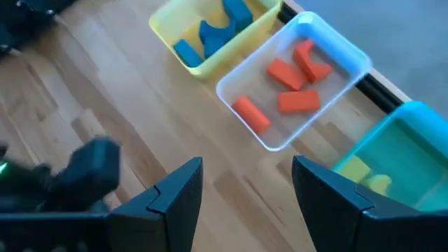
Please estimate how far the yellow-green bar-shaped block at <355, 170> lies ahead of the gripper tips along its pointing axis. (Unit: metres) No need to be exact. 0.17 m
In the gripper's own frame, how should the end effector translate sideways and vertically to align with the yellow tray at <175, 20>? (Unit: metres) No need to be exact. Left: 0.10 m / up: 0.09 m
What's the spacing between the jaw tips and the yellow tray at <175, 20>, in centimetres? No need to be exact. 37 cm
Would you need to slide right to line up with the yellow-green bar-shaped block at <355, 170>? Yes
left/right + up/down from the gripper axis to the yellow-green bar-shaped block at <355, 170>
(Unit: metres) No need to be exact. Right: 0.16 m / down: 0.11 m
